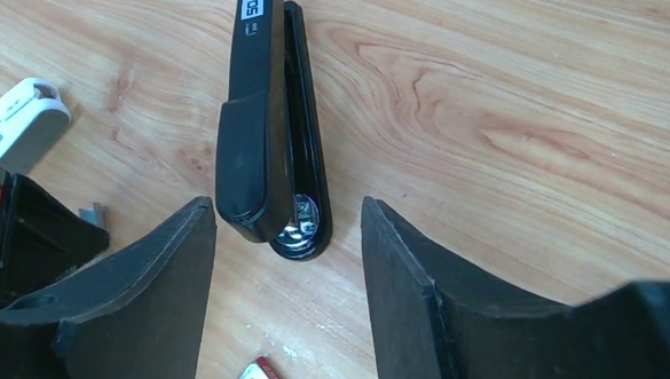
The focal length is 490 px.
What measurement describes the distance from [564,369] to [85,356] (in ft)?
0.171

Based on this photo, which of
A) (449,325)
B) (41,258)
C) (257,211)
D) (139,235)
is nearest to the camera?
(449,325)

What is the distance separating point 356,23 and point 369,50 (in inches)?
0.79

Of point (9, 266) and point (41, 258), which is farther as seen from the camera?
point (41, 258)

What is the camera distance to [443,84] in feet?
0.851

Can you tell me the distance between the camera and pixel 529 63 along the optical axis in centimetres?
24.8

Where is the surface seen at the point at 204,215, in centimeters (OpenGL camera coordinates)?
(-3.5, -0.7, -13.1)

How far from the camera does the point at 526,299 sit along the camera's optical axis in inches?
3.11

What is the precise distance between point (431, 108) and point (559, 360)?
0.221 metres

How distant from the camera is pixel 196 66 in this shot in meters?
0.311

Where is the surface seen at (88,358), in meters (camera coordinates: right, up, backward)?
(-0.030, -0.021, -0.059)

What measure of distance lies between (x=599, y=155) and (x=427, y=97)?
0.083m

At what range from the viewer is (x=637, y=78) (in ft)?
0.764

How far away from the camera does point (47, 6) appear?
0.369 m

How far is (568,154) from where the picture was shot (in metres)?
0.236

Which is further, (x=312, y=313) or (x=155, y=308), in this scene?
(x=312, y=313)

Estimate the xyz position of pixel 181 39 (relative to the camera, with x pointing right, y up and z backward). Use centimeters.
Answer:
(-10.4, 10.2, -31.9)

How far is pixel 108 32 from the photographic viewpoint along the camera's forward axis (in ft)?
1.122

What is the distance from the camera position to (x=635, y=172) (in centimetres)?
22.7

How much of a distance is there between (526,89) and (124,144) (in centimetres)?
24.6

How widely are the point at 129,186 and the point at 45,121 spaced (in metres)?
0.082

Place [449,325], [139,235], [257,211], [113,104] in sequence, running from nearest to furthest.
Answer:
[449,325], [257,211], [139,235], [113,104]

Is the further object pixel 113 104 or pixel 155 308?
pixel 113 104
